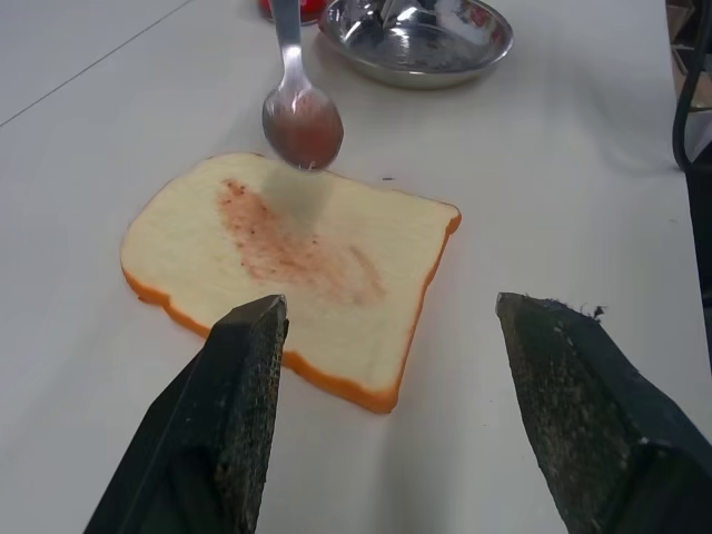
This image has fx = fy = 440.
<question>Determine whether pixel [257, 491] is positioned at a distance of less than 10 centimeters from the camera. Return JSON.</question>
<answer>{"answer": true}</answer>
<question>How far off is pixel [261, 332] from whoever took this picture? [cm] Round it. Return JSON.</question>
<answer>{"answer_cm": 8}</answer>
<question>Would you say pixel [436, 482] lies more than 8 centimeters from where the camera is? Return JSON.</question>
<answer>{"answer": true}</answer>
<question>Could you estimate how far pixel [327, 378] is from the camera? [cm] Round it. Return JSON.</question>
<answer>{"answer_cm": 16}</answer>
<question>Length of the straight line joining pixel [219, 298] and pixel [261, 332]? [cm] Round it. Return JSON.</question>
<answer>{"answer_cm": 10}</answer>
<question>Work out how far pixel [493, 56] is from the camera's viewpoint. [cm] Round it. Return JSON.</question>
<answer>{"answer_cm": 30}</answer>
